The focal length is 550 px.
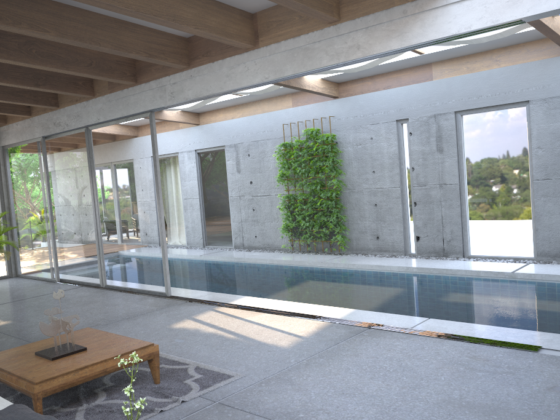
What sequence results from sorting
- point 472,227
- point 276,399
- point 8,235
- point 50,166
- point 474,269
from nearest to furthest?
point 276,399
point 474,269
point 472,227
point 50,166
point 8,235

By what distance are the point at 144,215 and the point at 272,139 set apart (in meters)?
4.42

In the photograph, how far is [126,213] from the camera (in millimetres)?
8578

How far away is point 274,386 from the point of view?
4.27m

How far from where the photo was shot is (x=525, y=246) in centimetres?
873

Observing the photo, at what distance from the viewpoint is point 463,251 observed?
939 centimetres

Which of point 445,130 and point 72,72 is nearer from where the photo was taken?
point 72,72

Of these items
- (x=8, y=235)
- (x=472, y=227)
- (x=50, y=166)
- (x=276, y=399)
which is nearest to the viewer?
(x=276, y=399)

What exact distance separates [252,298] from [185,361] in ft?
8.43

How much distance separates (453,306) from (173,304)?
366 centimetres

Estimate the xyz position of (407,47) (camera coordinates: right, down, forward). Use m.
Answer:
(1.19, -1.51, 5.10)

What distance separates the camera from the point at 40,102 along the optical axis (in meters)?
9.09

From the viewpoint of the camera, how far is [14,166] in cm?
1092

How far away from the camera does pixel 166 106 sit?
24.6 ft

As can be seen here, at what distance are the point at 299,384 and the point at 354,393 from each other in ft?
1.55

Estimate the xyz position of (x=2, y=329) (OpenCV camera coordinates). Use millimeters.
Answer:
(-3508, 1509, 6815)

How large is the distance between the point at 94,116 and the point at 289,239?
486cm

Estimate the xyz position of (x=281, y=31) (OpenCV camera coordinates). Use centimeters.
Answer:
(1, -196, 597)

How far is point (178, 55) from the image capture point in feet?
22.6

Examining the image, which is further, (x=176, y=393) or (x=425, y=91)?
(x=425, y=91)

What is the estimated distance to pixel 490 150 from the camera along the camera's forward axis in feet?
29.3

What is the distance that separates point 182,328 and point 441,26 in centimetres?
414

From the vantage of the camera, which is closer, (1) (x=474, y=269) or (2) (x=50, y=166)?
(1) (x=474, y=269)
